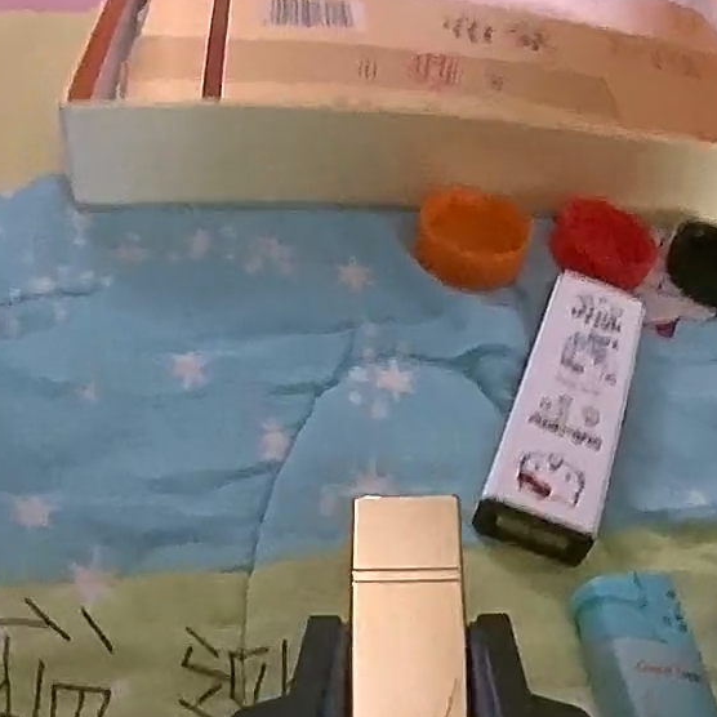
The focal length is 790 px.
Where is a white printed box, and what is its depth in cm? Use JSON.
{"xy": [564, 424], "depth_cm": 17.1}
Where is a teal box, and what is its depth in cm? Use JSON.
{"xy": [660, 695], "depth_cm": 13.5}
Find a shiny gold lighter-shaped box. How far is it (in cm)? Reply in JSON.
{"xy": [405, 669], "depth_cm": 10.6}
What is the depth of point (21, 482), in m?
0.148
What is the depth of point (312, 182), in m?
0.211
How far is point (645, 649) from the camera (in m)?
0.140
